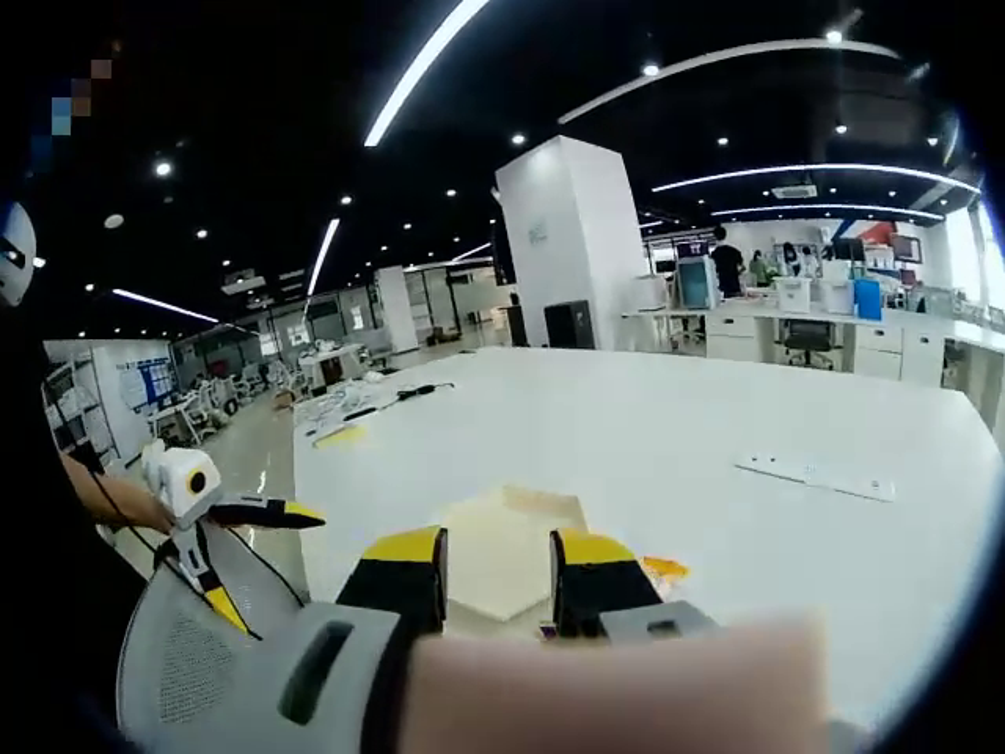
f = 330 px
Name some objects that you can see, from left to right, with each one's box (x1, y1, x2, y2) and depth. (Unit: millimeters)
1. yellow sticky note: [314, 424, 366, 449], 872 mm
2. beige hexagonal box: [438, 485, 587, 636], 338 mm
3. black computer case: [545, 300, 595, 349], 2817 mm
4. white drawer cabinet: [705, 313, 757, 338], 1927 mm
5. white drawer cabinet: [707, 331, 762, 363], 1938 mm

